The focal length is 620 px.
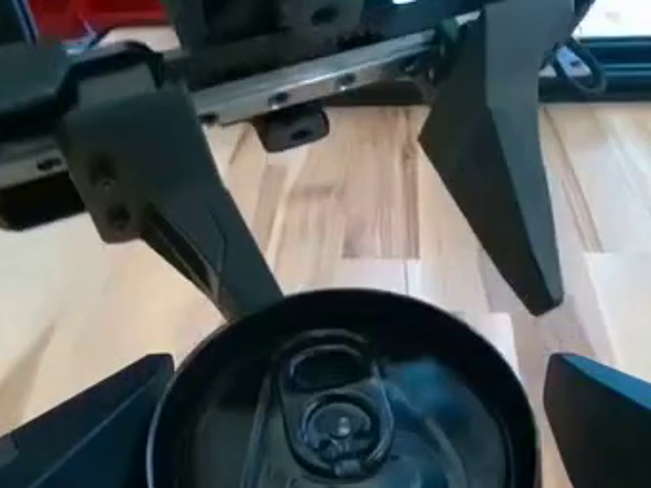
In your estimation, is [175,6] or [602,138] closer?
[175,6]

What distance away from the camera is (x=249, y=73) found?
0.16m

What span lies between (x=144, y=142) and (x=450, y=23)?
0.09 metres

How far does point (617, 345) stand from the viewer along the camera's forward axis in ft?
0.96

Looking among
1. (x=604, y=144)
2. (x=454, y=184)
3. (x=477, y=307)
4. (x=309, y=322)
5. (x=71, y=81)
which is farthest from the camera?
(x=604, y=144)

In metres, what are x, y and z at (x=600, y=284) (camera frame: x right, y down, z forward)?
(0.143, 0.021, 0.326)

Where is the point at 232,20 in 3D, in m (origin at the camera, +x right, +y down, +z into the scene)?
(-0.023, -0.055, 0.156)

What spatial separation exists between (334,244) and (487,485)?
0.27 metres

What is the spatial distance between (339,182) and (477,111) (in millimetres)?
253

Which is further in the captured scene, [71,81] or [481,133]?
[481,133]

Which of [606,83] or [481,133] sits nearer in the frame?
[481,133]

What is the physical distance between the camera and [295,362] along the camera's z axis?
0.11m

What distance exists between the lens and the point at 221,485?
0.10 m

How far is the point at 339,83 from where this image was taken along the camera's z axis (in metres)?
0.17

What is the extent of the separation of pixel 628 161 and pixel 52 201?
1.202 ft

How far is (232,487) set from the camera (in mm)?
95

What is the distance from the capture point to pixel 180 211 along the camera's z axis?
139 millimetres

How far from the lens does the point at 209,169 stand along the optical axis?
141 millimetres

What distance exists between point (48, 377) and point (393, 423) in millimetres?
247

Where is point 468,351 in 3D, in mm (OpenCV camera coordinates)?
(25, 19, 109)

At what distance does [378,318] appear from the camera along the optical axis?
11.5 cm

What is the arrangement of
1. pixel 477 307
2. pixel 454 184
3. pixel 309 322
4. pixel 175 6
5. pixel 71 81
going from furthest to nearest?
pixel 477 307
pixel 454 184
pixel 175 6
pixel 71 81
pixel 309 322

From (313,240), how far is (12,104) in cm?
24.9
